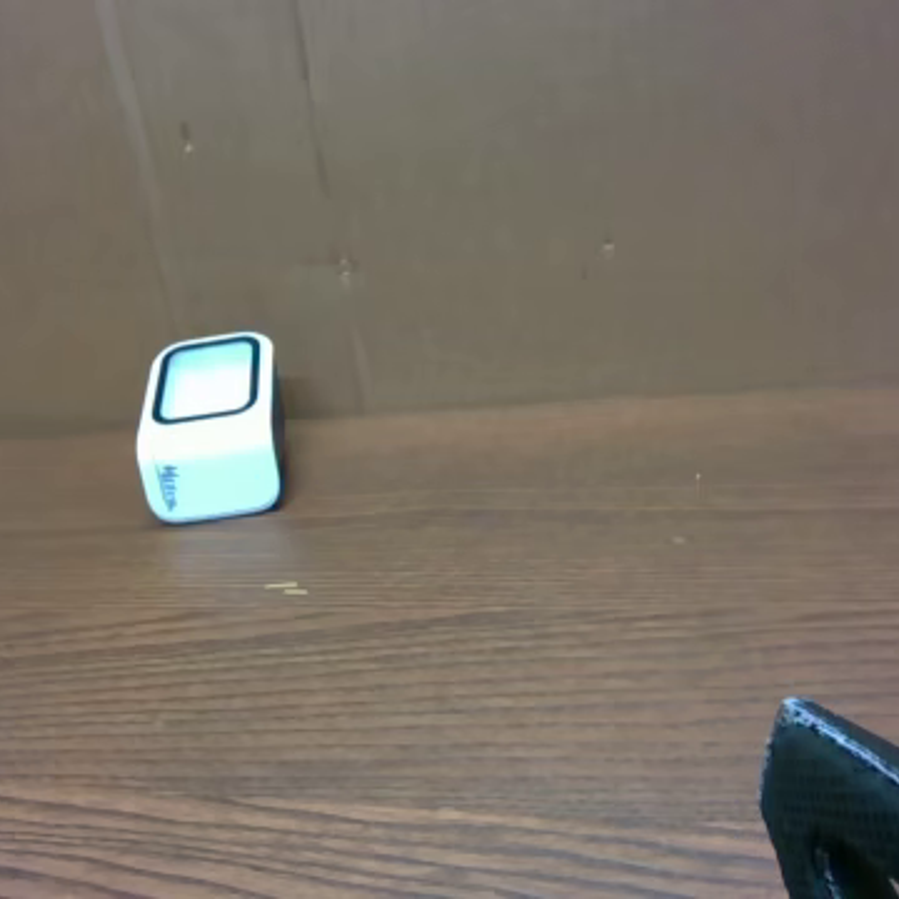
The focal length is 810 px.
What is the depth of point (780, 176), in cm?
52.5
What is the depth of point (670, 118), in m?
0.524
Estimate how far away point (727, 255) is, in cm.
55.3
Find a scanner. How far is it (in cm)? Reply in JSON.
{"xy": [211, 428], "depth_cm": 52.3}
